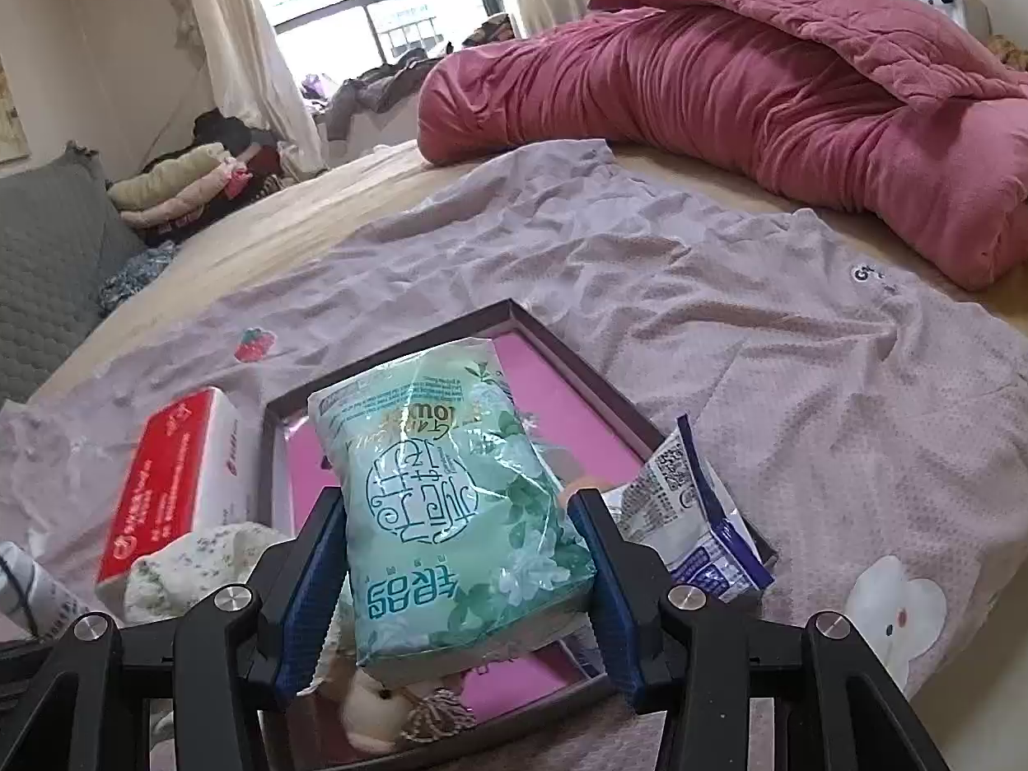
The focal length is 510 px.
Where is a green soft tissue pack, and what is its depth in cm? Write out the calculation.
Location: (458, 504)
Edges: (347, 540), (554, 475)
Span in the image = √((554 - 347)² + (540 - 475)²) = 217 px
Real span ≈ 4.7 cm
Depth = focal length · real span / span in the image = 510 · 4.7 / 217 = 11.0 cm
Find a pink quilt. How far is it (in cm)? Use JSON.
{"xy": [763, 109], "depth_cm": 45.9}
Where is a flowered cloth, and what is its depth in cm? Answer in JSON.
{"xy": [186, 566], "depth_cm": 15.2}
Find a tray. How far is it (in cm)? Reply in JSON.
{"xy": [584, 408], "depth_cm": 32.8}
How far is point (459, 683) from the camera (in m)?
0.19
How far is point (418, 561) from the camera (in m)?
0.10
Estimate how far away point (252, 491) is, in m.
0.32
